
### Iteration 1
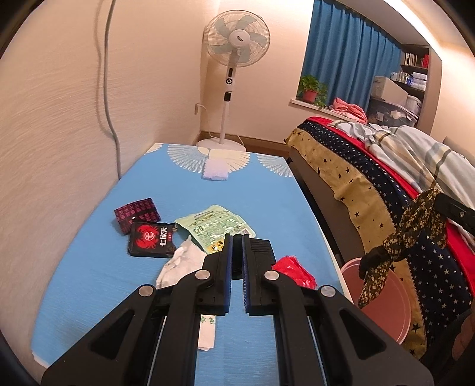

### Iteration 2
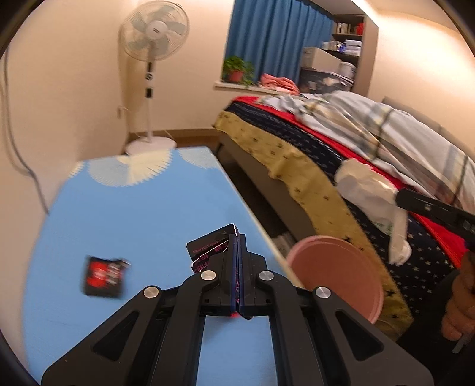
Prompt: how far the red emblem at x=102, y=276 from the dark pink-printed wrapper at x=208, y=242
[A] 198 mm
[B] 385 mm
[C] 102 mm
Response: A

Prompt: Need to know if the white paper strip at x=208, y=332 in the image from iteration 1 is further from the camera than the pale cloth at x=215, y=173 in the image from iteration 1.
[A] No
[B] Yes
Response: A

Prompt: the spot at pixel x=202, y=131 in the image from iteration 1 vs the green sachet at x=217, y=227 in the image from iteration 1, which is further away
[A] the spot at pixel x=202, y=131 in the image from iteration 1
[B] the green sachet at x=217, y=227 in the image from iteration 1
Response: A

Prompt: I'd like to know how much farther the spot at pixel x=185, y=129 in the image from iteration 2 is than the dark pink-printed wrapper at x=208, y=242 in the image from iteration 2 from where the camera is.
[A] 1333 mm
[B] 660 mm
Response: A

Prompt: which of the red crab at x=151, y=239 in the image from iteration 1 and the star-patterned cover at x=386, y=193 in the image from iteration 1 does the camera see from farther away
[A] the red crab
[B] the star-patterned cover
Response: B

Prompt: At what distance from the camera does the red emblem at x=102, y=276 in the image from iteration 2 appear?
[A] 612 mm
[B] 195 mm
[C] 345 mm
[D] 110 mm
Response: B

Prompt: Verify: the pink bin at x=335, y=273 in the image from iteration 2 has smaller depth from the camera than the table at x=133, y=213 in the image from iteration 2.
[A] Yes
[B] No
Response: B

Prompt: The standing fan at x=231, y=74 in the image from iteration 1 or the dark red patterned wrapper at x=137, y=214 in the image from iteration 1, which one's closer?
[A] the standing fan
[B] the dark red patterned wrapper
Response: B

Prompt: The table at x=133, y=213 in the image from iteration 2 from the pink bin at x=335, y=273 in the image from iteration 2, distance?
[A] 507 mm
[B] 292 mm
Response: A

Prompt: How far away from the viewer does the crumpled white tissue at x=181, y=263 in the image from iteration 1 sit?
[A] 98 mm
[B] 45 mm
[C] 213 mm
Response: C

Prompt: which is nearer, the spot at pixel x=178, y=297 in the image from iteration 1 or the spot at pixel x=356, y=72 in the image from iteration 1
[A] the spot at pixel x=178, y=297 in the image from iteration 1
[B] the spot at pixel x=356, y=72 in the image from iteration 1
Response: A

